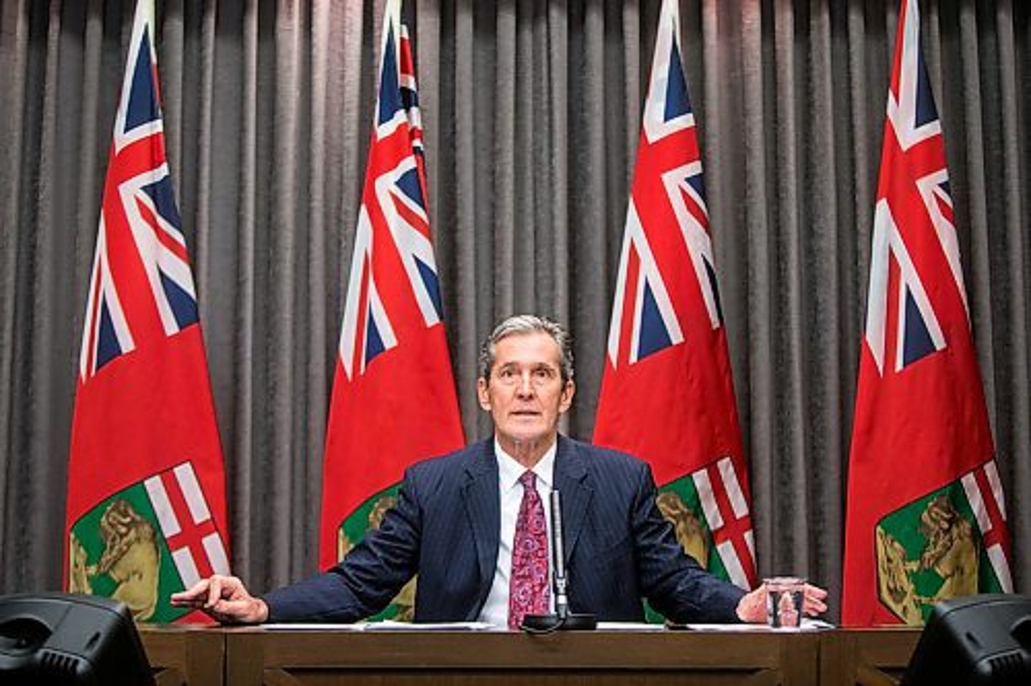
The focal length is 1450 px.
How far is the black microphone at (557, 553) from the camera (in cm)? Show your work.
Edge pixels: (559, 492), (528, 633)
Actual size across the view ≈ 23.6 cm
Apparent size = √((559 - 528)² + (633 - 492)²) = 144 px
Distance from the camera = focal length × actual size / apparent size = 1450 × 23.6 / 144 = 237.6 cm
